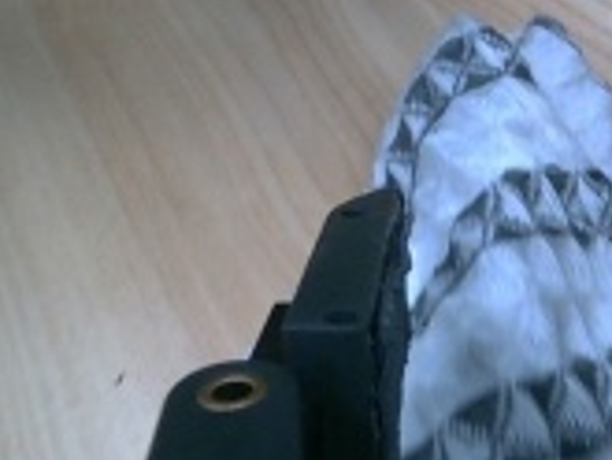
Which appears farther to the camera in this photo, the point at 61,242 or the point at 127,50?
the point at 127,50

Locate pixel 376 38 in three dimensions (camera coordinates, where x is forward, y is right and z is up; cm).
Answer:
(20.2, 1.8, 4.8)

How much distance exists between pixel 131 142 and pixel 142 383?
64 millimetres

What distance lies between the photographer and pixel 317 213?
0.580 feet

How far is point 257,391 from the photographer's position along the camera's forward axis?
68mm

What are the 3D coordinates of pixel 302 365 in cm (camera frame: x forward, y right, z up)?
(7.1, 0.0, -1.2)

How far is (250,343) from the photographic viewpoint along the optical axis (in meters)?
0.163

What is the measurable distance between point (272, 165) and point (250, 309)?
37mm

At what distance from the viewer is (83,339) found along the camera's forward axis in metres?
0.175

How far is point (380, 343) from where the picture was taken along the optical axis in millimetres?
74

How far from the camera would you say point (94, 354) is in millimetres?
172

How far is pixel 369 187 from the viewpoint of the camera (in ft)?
0.580

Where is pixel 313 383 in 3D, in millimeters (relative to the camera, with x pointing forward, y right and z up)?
(71, 1, -13)

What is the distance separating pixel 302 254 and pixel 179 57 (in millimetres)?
74

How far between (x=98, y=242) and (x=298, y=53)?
0.217 ft

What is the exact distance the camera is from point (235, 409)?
67mm

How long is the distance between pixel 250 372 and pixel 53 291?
123 millimetres

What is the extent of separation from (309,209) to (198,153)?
0.034m

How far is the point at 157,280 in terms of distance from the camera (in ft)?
0.586
